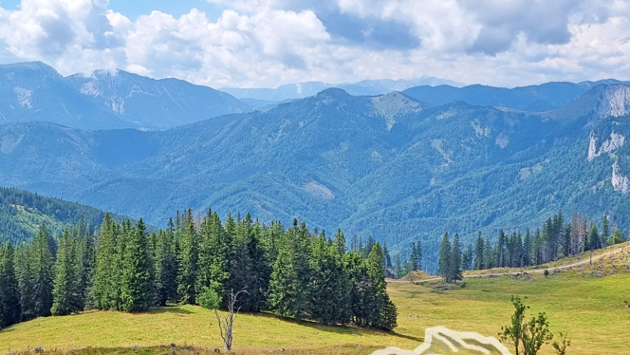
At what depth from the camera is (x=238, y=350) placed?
49.3 metres

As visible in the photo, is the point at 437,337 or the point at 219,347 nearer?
the point at 219,347

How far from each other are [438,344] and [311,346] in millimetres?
23733

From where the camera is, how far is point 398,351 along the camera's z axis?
49.3 m

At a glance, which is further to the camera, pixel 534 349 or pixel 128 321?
pixel 128 321

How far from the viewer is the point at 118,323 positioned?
7098 centimetres

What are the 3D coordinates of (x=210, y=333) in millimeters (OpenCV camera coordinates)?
(-13294, 19827, 64455)

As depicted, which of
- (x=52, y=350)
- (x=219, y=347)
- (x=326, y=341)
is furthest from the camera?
(x=326, y=341)

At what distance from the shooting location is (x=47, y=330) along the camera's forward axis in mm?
70015

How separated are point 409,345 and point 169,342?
3489 cm

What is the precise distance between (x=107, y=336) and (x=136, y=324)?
25.4 feet

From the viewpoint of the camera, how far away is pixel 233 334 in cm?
6446

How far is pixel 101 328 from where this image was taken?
67.7m

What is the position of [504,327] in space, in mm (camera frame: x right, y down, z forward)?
(18639, 14855, 50181)

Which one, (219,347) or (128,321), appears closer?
(219,347)

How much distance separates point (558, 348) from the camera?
45.7 metres

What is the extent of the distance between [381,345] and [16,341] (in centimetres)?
4664

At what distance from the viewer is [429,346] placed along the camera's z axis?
68.8 metres

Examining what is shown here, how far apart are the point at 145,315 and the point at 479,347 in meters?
49.2

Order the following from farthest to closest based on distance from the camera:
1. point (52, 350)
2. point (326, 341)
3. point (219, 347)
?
point (326, 341) → point (219, 347) → point (52, 350)

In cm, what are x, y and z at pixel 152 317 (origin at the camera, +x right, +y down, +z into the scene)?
(-2367, 2041, 7399)

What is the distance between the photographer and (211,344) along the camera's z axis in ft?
187

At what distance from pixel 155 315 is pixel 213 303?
28.1ft
